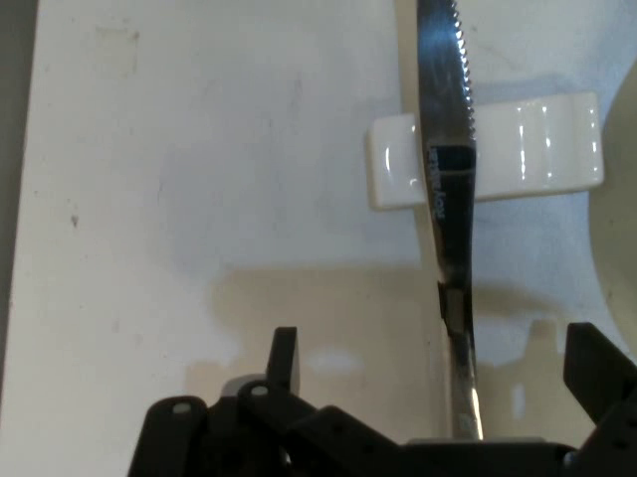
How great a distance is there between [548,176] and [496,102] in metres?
0.037

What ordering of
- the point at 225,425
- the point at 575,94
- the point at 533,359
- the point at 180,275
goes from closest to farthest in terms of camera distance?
1. the point at 225,425
2. the point at 575,94
3. the point at 533,359
4. the point at 180,275

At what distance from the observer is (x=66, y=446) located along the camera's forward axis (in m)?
0.247

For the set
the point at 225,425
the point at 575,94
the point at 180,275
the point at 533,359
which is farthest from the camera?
the point at 180,275

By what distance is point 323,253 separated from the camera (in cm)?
22.6

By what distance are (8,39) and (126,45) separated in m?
0.056

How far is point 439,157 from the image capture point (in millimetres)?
196

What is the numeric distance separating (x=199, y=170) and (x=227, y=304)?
2.10 inches

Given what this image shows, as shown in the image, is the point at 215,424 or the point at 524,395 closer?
the point at 215,424

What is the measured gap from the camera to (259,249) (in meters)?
0.230

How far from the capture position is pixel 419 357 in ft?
0.721

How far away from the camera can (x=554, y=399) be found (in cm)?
21.2

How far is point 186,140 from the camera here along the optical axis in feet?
0.772

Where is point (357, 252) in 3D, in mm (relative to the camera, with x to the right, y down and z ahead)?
(14, 6, 223)

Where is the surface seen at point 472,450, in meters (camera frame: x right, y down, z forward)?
(0.026, 0.036, 0.101)

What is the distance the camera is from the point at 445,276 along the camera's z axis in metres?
0.208

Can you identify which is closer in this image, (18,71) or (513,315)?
(513,315)

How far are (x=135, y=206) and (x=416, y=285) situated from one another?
11.4cm

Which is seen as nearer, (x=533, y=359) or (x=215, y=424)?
(x=215, y=424)

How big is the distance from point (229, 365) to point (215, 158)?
8.0cm

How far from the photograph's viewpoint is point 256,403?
0.399 ft

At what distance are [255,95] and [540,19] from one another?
105mm

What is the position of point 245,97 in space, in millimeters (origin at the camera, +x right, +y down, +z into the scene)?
(-28, -54, 231)
